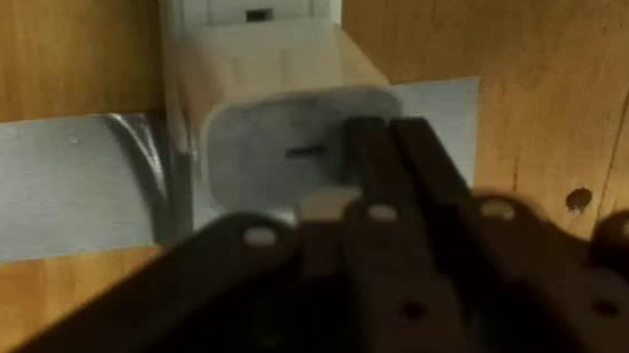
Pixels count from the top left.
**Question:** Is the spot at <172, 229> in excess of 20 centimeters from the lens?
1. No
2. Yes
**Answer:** 2

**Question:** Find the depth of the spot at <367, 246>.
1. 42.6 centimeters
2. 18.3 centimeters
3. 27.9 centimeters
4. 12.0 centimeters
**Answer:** 4

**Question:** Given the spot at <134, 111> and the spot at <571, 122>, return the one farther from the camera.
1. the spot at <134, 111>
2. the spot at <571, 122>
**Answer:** 2

